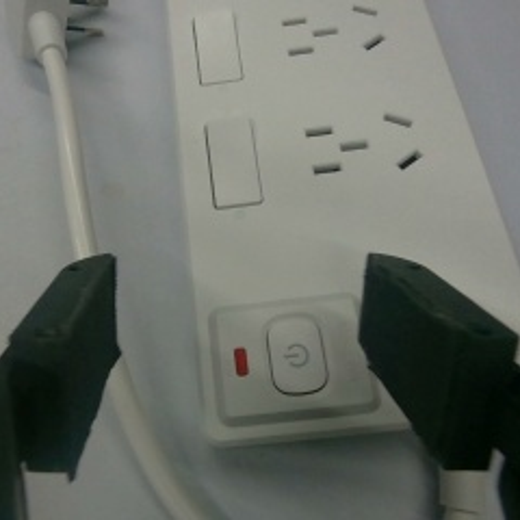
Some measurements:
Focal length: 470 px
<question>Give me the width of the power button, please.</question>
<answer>1.3 cm</answer>
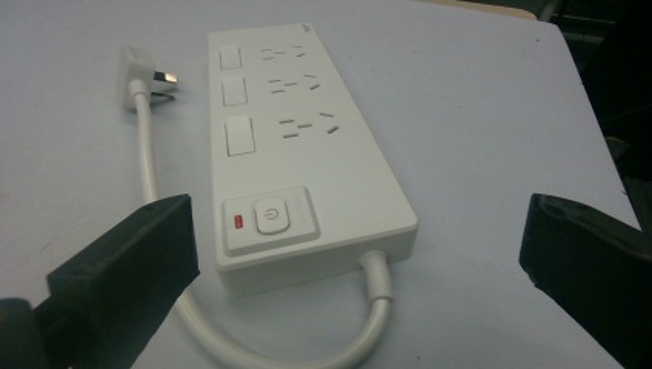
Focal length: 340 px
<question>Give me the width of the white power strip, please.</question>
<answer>8.2 cm</answer>
